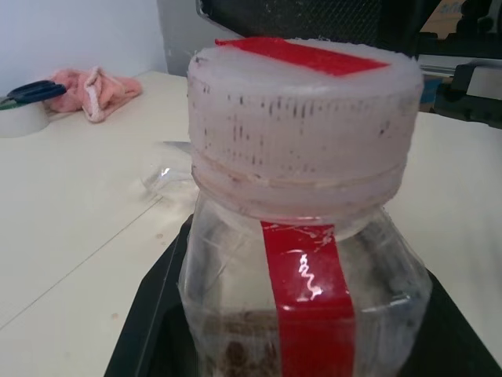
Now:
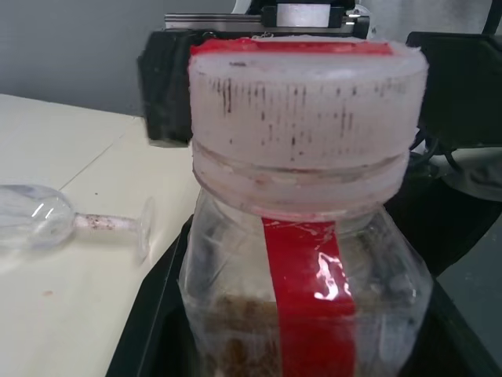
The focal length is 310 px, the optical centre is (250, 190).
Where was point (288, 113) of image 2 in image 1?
moved
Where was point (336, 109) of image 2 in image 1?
moved
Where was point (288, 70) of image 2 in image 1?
moved
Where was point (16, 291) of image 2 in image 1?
hidden
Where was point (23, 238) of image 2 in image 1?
[184, 195]
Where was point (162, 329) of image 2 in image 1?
on the gripper
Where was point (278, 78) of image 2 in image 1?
moved
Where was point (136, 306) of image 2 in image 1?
on the gripper
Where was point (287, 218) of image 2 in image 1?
moved
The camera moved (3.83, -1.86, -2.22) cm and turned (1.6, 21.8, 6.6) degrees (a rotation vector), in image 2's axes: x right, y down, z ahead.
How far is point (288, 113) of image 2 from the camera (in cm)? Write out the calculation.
Same point in image 1: it moved, so can't triangulate
Depth by eye ≈ 5.9 cm
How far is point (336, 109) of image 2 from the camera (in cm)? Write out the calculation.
Same point in image 1: it moved, so can't triangulate
Depth by eye ≈ 5.8 cm
